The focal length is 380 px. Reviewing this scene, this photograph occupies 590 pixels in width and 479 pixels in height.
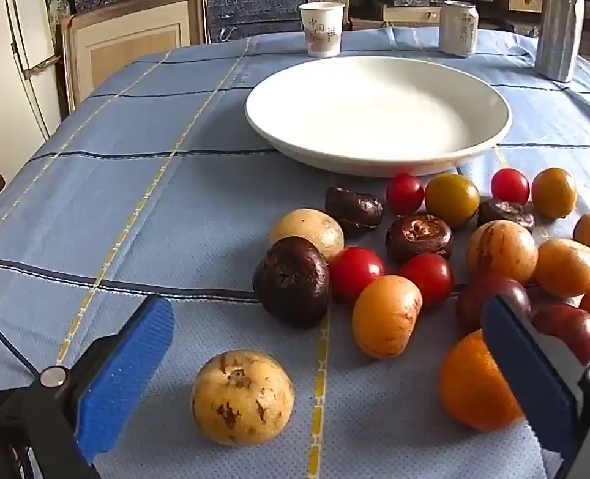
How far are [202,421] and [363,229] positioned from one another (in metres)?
0.151

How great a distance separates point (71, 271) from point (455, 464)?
0.883 ft

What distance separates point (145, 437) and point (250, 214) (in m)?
0.173

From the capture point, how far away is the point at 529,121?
1.146 ft

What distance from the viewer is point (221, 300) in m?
0.222

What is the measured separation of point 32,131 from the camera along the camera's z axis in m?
1.193

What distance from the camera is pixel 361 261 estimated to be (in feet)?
0.654

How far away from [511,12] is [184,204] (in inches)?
56.92

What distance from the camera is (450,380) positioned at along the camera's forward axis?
0.462 feet

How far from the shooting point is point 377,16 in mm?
1258

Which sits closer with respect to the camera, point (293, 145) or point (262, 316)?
point (262, 316)

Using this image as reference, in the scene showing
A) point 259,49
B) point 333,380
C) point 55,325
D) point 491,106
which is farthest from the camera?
point 259,49

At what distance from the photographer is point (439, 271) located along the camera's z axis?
0.188 m

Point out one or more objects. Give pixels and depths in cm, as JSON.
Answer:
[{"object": "blue tablecloth", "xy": [148, 218], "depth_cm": 28.5}, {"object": "pale yellow fruit", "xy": [242, 397], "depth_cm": 13.3}]

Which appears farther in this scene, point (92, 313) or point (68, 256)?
point (68, 256)

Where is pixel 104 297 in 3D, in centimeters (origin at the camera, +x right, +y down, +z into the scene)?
(-12.7, 4.1, 22.8)

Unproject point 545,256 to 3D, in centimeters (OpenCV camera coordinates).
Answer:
(14.1, 1.3, 17.9)

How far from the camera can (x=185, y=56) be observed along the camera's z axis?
2.016 feet
